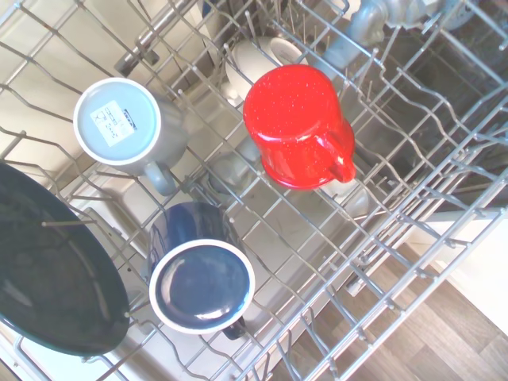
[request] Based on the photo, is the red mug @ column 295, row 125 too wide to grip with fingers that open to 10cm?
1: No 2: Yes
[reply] 1
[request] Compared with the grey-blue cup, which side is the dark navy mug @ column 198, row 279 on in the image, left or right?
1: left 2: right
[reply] 2
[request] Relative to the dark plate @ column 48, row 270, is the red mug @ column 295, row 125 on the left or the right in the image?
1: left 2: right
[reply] 2
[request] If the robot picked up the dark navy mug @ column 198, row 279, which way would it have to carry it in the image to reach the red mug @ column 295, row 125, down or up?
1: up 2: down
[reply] 1
